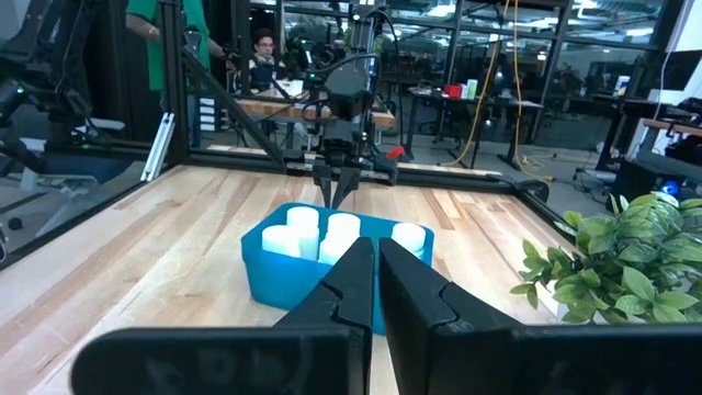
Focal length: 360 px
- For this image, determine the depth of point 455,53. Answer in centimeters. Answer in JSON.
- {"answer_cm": 397.7}
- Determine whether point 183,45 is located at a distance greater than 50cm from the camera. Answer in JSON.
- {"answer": true}
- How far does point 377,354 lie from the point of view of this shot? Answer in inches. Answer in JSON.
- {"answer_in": 12.3}
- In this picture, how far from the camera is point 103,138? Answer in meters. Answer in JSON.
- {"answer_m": 0.803}
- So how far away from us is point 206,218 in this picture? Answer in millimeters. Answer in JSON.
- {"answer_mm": 534}
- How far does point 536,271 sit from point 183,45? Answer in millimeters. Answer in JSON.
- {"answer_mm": 698}
